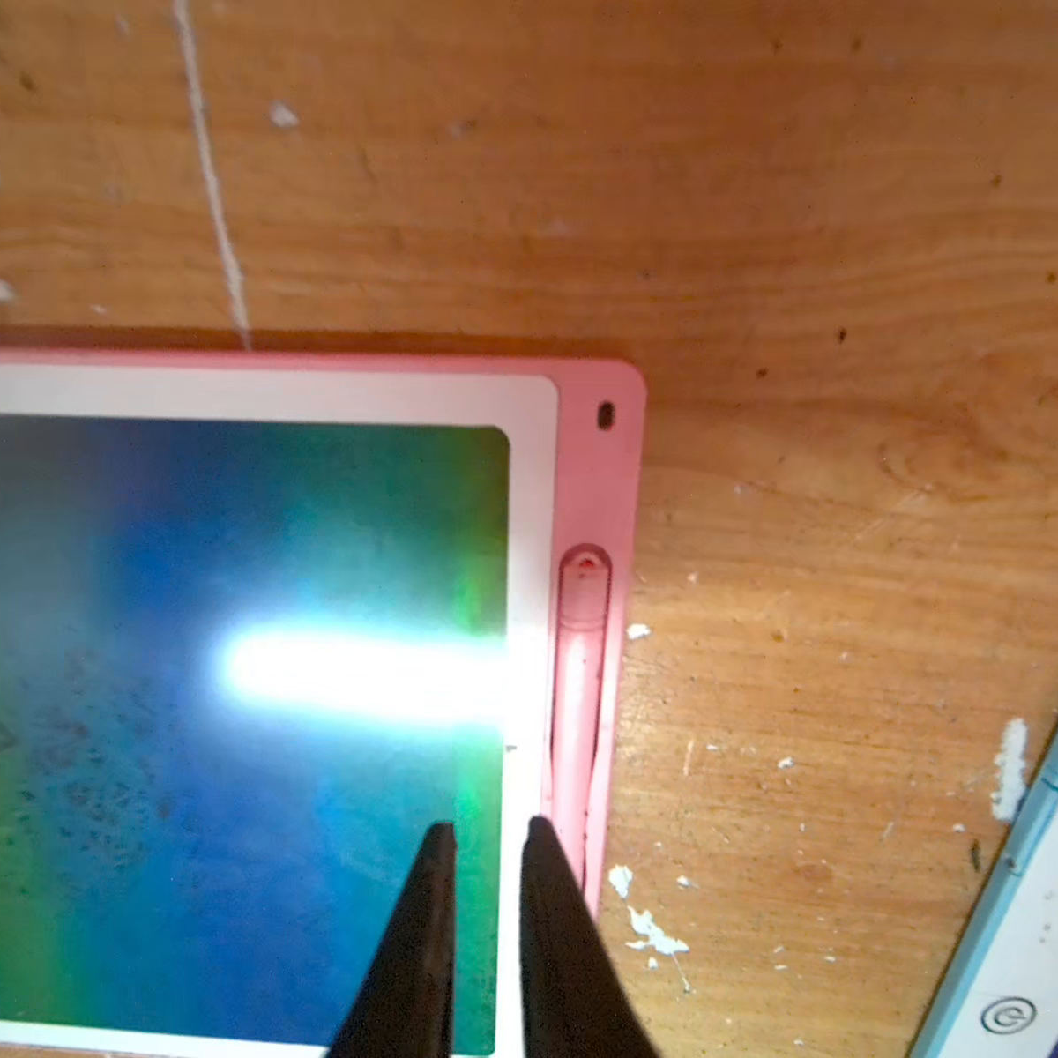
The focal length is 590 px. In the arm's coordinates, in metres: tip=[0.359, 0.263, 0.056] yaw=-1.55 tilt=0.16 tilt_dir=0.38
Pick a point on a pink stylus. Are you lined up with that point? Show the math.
Pink stylus: at (582, 582)
Spot straight below the gripper: (509, 709)
Error right in the image ≈ 0.014 m
Error up in the image ≈ 0.030 m
Image right, in the arm's axes = (cos(yaw), sin(yaw)) = (cos(-1.55), sin(-1.55)) = (0.021, -1.000)
Image up, in the arm's axes = (-sin(yaw), cos(yaw)) = (1.000, 0.021)
Move = error right × image right + error up × image up = 0.014 × (0.021, -1.000) + 0.030 × (1.000, 0.021) = (0.030, -0.013) m
Target = tip + move = (0.359, 0.263) + (0.030, -0.013) = (0.389, 0.250) m
Length of the move = √(0.030² + (-0.013)²) = 0.033 m
Lined up (within 0.02 m)? 0.033 ≥ 0.02, so no
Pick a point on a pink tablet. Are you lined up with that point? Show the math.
Pink tablet: at (112, 633)
Spot straight below the gripper: (509, 709)
Error right in the image ≈ -0.088 m
Error up in the image ≈ 0.015 m
Image right, in the arm's axes = (cos(yaw), sin(yaw)) = (cos(-1.55), sin(-1.55)) = (0.021, -1.000)
Image up, in the arm's axes = (-sin(yaw), cos(yaw)) = (1.000, 0.021)
Move = error right × image right + error up × image up = -0.088 × (0.021, -1.000) + 0.015 × (1.000, 0.021) = (0.013, 0.088) m
Target = tip + move = (0.359, 0.263) + (0.013, 0.088) = (0.372, 0.351) m
Length of the move = √(0.013² + 0.088²) = 0.089 m
Lined up (within 0.02 m)? 0.089 ≥ 0.02, so no
